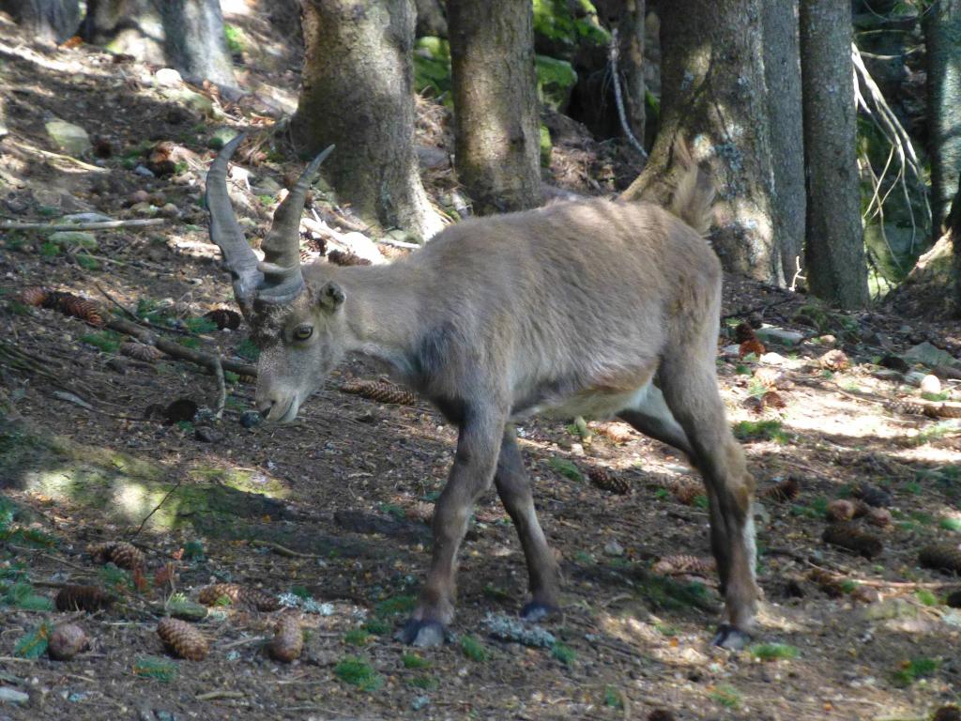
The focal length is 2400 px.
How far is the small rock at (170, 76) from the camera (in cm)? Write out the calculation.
Endpoints: (153, 74), (183, 80)
Real size: about 32.6 cm
Apparent size = sqrt((183 - 153)^2 + (80 - 74)^2) = 31 px
Depth = focal length * real size / apparent size = 2400 * 32.6 / 31 = 2523.9 cm
